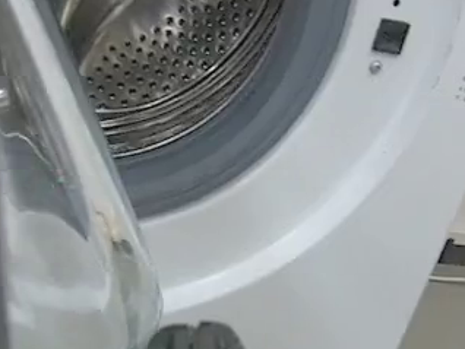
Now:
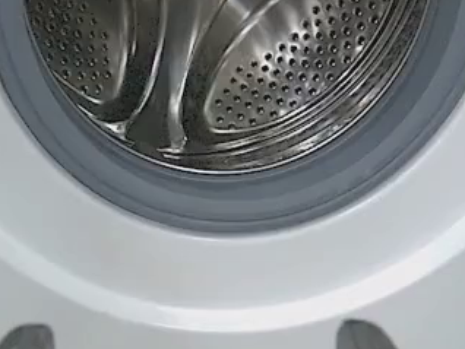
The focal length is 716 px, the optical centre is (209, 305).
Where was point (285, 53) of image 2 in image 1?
[160, 36]
